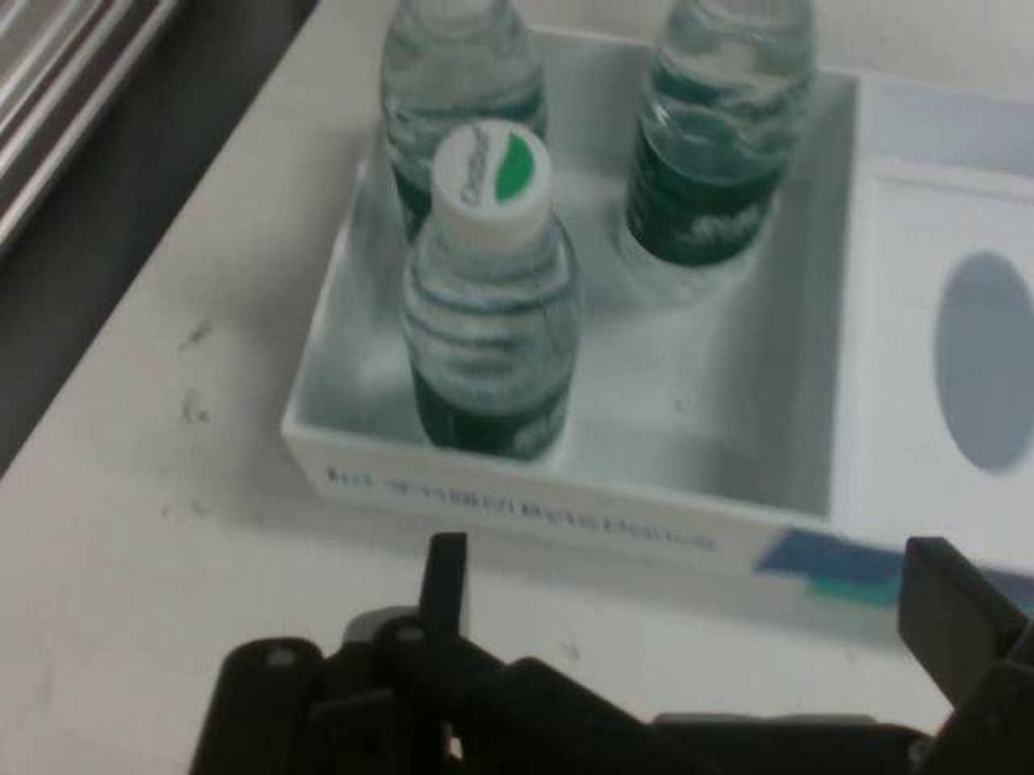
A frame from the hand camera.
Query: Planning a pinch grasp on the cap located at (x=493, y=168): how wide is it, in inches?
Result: 1.2 inches.
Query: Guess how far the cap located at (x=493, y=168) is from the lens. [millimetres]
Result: 253 millimetres.
